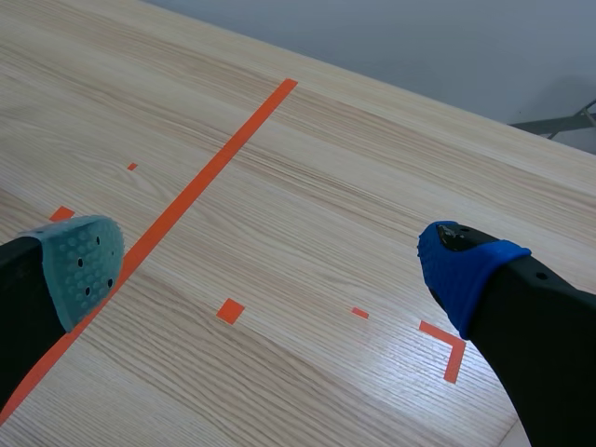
Input: Next: the spot at (398, 101) or the spot at (281, 357), which is closer to the camera?
Output: spot at (281, 357)
Input: Next: the spot at (155, 189) or the spot at (41, 326), which is closer to the camera?
Output: spot at (41, 326)
Input: How far does the spot at (413, 172) lie from the point of view of this shot (cm)? No need to be exact. Leave out the unit.
Output: 44
Input: distance from camera to the spot at (546, 209) (cm)? No need to be exact. Leave out the unit.
Output: 42
Input: distance between the spot at (135, 168) and the spot at (41, 326) (cm)? No need to be exact. Leave out the unit.
Output: 38
Input: Estimate the distance from the camera to the spot at (135, 168). (in cm) No need to be exact. Leave out the unit.
Output: 42
